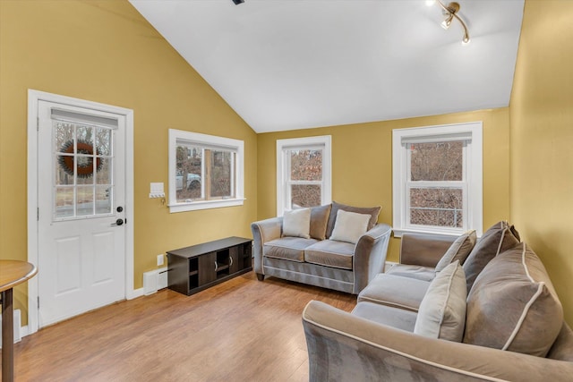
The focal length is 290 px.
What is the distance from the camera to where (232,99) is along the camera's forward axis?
4289 mm

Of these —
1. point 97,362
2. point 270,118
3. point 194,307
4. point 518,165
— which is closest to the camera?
point 97,362

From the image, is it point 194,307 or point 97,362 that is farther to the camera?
point 194,307

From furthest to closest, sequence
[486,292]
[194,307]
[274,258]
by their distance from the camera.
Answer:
[274,258] → [194,307] → [486,292]

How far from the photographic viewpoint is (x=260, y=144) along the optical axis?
16.5ft

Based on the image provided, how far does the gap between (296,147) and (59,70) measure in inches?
120

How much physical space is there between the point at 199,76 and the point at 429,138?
3119 mm

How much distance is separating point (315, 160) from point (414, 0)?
252 centimetres

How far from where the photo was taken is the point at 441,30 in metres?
2.56

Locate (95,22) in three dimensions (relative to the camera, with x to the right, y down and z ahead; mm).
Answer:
(-1901, -1674, 2885)

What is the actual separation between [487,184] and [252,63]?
121 inches

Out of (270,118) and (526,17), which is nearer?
(526,17)

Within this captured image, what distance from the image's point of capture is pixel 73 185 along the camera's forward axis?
277 centimetres

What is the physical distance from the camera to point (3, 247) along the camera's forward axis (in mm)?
2338

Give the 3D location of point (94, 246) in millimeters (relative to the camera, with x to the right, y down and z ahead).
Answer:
(-1926, 557, 2910)

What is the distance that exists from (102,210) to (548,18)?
147 inches

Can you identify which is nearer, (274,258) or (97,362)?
(97,362)

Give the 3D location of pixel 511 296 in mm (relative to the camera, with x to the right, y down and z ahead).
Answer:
(774, 363, 997)

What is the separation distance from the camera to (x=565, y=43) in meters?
1.19

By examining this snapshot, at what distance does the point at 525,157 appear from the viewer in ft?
7.05

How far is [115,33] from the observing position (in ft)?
10.0

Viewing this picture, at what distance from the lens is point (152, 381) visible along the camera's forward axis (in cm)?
187

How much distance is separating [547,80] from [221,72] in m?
3.35
